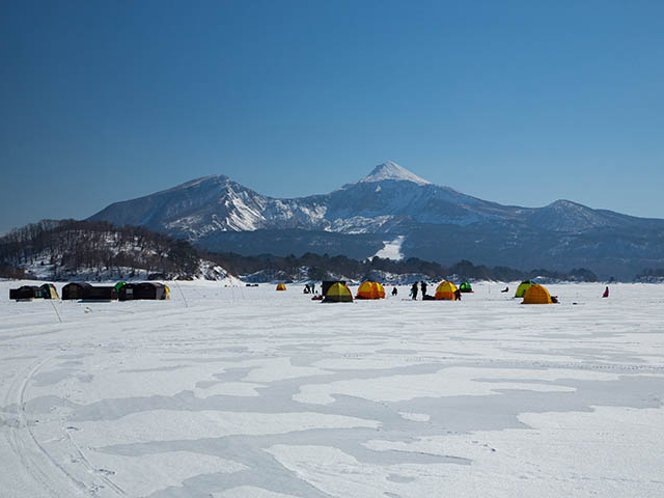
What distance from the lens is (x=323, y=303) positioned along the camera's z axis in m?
40.2

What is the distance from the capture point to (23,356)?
1302 cm

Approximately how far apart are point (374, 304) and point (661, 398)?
3060 centimetres

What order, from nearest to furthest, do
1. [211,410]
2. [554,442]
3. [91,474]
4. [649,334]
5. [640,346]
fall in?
1. [91,474]
2. [554,442]
3. [211,410]
4. [640,346]
5. [649,334]

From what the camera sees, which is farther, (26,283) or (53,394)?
(26,283)

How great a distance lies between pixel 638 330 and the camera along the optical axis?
63.1 ft

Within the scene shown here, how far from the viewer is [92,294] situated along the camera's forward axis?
46.3m

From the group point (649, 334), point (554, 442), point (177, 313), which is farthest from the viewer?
point (177, 313)

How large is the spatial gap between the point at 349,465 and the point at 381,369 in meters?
5.71

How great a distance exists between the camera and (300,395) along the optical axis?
8668 millimetres

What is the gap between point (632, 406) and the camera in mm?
7811

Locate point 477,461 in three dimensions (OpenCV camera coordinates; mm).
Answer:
(1501, 2187, 5469)

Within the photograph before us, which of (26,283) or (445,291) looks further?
(26,283)

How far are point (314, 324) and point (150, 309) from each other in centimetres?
1578

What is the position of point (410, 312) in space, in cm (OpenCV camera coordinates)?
(435, 355, 2946)

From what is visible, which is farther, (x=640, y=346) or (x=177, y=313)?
(x=177, y=313)

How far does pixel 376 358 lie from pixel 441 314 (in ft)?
51.4

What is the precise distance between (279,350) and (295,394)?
5.47 m

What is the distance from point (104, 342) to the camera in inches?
623

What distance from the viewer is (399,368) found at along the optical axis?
36.6 feet

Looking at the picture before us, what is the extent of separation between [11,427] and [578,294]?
70143 mm

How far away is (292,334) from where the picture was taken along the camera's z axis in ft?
59.7

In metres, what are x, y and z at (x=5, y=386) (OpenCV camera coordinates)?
(-5.72, 2.41, 9.26)
